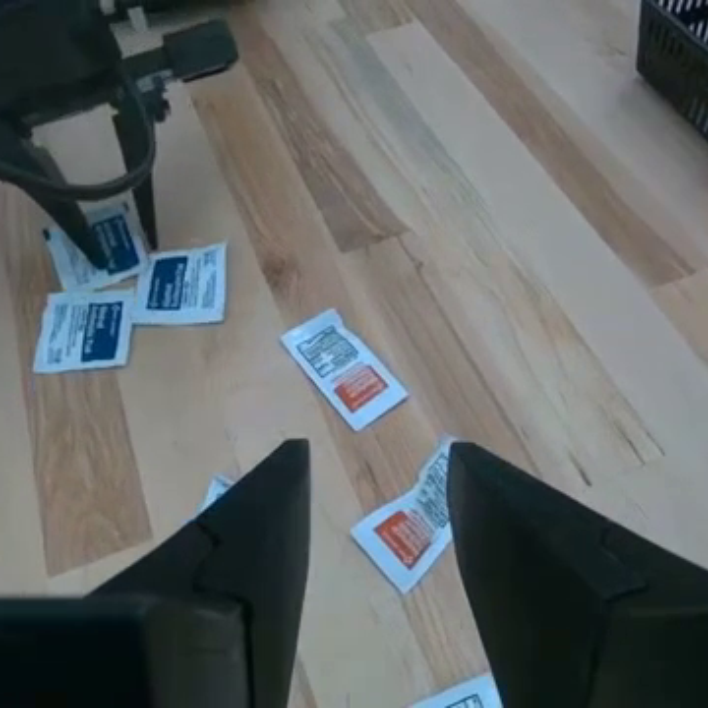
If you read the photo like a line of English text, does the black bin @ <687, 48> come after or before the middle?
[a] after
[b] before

a

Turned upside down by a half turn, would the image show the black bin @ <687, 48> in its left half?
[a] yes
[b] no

a

